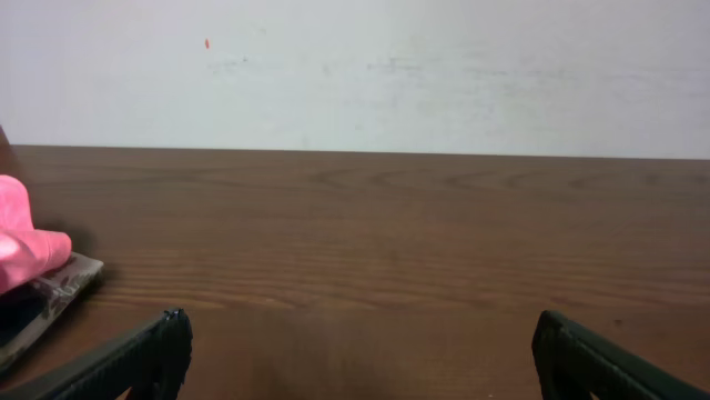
how far is pixel column 53, row 375 from pixel column 212, row 249 in real life
(Unit: mm)
339 mm.
How far is pixel column 121, row 77 from pixel column 230, row 311 (mm)?
457 mm.
How far back from the lens is pixel column 53, row 375 (mm)?
64 mm.
Please verify whether the lens is less than 1400 mm from pixel column 525, row 176.
Yes.
